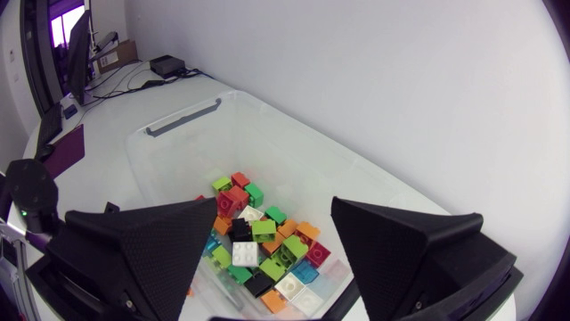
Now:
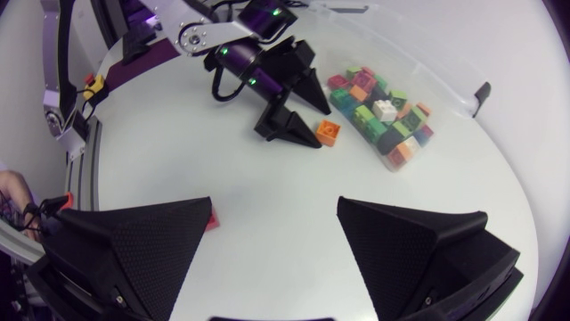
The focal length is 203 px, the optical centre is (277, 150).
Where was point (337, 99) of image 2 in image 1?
hidden
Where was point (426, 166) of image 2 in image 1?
[318, 294]
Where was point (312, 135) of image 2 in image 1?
hidden
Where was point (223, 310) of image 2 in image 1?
out of view
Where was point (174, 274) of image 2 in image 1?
on the gripper
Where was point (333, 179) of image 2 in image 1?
out of view
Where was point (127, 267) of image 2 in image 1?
on the gripper
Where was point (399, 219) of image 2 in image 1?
on the gripper
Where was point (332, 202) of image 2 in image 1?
out of view
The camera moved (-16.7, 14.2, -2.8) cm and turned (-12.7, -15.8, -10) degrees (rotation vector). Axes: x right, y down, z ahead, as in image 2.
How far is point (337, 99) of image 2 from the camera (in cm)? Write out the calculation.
In image 1: hidden, so can't triangulate
Estimated depth ~ 34.7 cm
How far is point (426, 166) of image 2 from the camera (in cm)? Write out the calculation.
In image 1: (318, 294)
Lens distortion: too large to triangulate
Estimated depth ~ 28.8 cm
